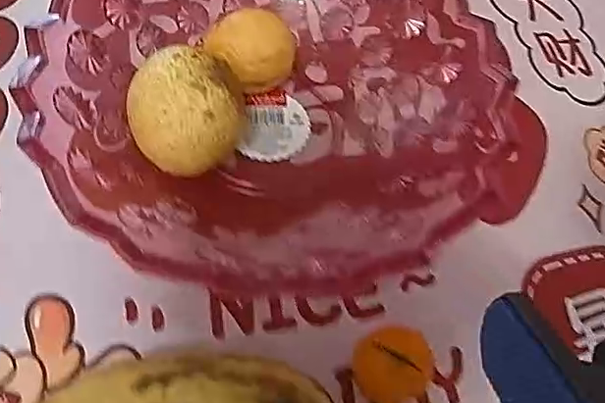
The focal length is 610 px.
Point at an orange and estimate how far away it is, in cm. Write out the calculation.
Position in the image: (257, 47)
Opposite edges: (227, 13), (281, 84)
Size in the image = sqrt((281 - 227)^2 + (84 - 13)^2) = 89 px
Real size ≈ 5.3 cm
Depth = focal length * real size / size in the image = 610 * 5.3 / 89 = 36.3 cm
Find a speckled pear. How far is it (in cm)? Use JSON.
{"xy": [184, 109], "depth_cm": 29.8}
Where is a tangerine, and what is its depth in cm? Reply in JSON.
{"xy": [393, 361], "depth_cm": 24.9}
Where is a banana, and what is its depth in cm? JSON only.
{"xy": [196, 398], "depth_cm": 24.2}
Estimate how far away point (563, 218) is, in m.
0.330
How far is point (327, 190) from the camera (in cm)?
33.8
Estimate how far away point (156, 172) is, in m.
0.325
